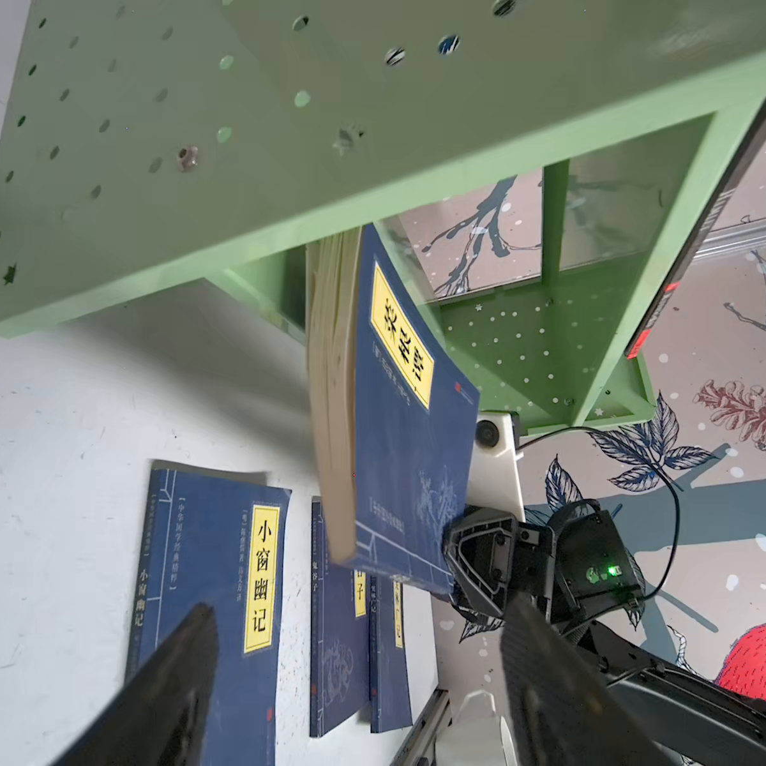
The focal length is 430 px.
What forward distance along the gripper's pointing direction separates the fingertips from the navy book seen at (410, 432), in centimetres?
About 10.9 centimetres, forward only.

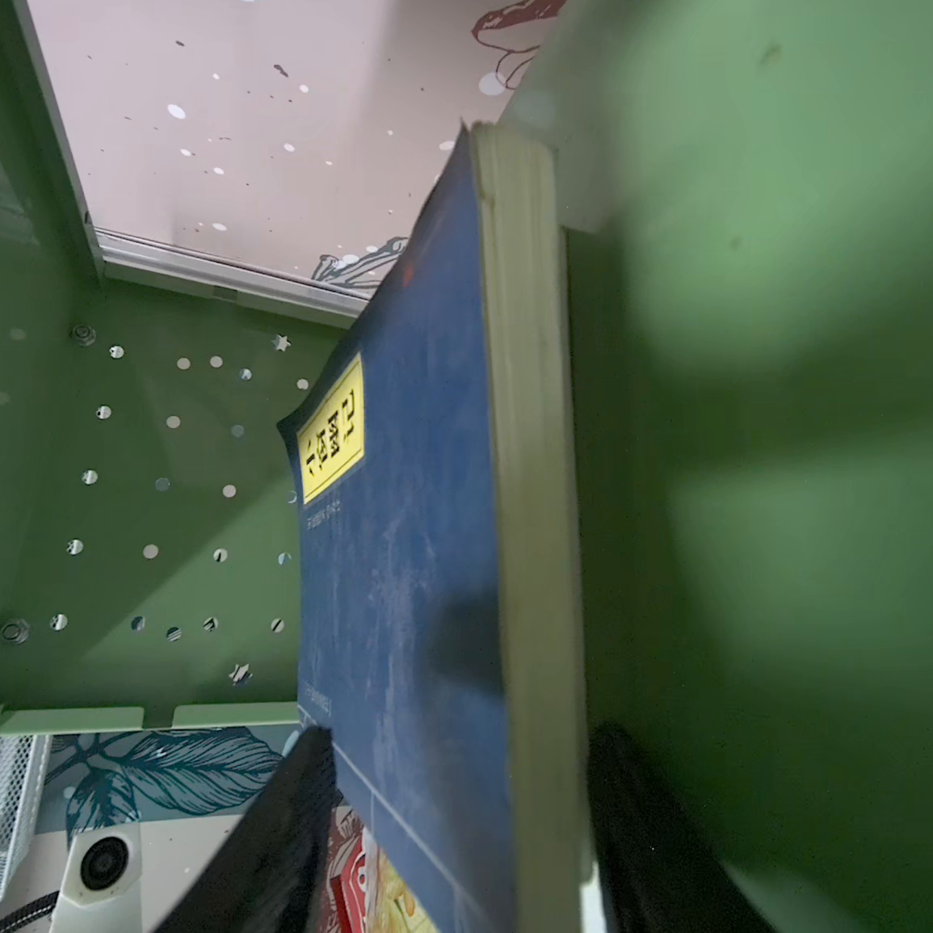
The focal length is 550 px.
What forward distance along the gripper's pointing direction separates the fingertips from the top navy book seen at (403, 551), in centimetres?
About 3.3 centimetres, forward only.

